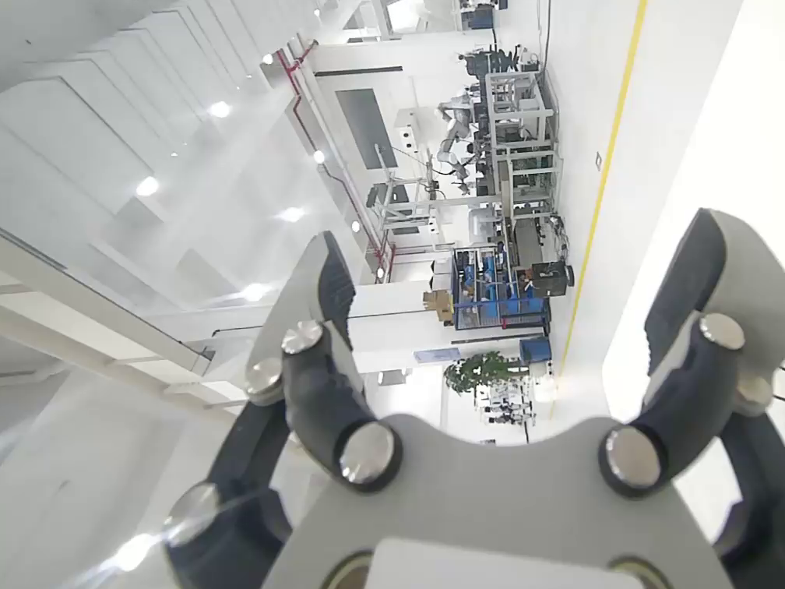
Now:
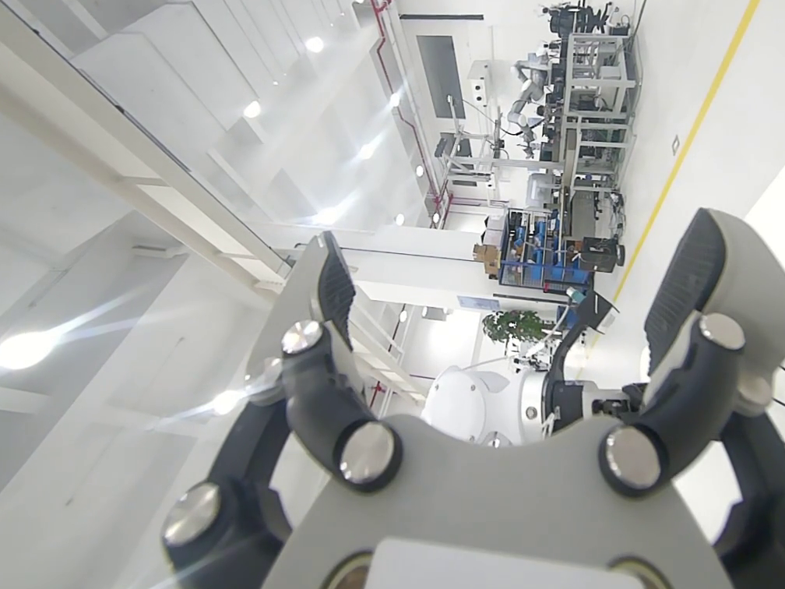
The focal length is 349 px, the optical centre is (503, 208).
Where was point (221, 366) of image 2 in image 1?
[125, 507]
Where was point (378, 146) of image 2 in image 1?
[305, 207]
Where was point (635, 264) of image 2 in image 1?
[585, 282]
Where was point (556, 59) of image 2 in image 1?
[477, 98]
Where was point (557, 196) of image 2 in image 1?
[500, 229]
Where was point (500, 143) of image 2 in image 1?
[434, 184]
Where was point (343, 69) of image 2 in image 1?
[254, 131]
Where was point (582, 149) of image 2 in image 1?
[516, 179]
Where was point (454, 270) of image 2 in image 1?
[406, 325]
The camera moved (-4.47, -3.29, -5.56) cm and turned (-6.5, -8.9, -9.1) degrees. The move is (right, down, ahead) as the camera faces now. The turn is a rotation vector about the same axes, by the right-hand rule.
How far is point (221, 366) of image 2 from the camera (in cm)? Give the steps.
Same point in image 1: (125, 507)
Lens distortion: small
Without the rotation = (125, 507) rotated by (6.5, 8.9, 9.1) degrees = (217, 365)
Parallax in x = 217 − 221 = -4 px, too small to triangulate
Depth by eye ≈ 534.7 cm
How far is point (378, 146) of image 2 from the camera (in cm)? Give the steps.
Same point in image 1: (305, 207)
Lens distortion: small
Without the rotation = (305, 207) rotated by (6.5, 8.9, 9.1) degrees = (375, 143)
Parallax in x = 375 − 378 = -3 px, too small to triangulate
Depth by eye ≈ 728.4 cm
